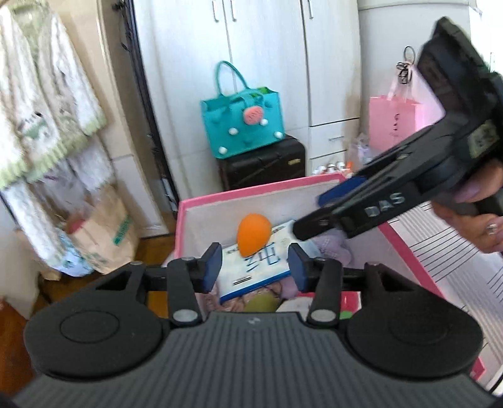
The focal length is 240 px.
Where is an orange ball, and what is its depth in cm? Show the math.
Location: (255, 228)
Opposite edges: (253, 254), (255, 213)
Apparent size = sqrt((255 - 253)**2 + (254 - 213)**2) = 41 px
True size ~ 4.9 cm
Depth = focal length * true size / apparent size = 240 * 4.9 / 41 = 28.7 cm
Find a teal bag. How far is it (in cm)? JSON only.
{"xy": [245, 120], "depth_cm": 81.3}
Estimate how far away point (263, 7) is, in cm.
75.5
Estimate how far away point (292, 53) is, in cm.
90.5
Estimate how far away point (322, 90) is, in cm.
104.4
